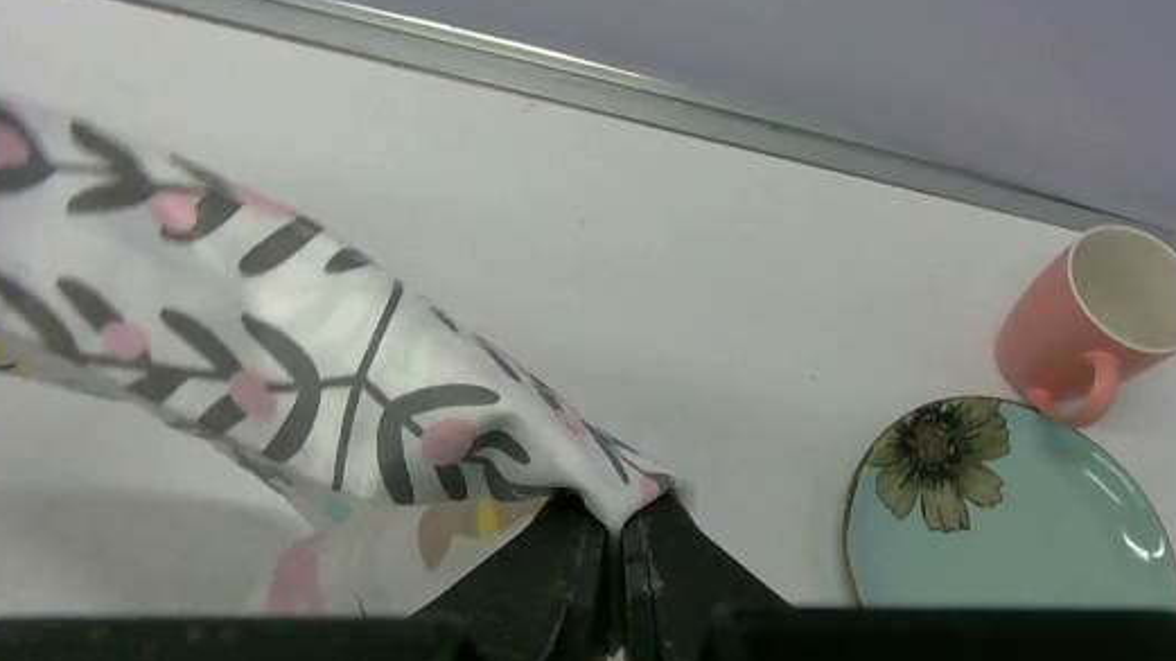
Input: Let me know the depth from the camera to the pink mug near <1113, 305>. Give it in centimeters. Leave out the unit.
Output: 53.1
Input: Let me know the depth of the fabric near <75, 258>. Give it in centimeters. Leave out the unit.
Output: 14.3
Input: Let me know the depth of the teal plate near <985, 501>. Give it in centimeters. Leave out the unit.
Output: 52.4
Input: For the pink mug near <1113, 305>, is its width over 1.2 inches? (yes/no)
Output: yes
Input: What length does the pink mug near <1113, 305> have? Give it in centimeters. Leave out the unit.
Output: 11.7
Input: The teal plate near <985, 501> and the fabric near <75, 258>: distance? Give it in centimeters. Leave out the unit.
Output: 50.1
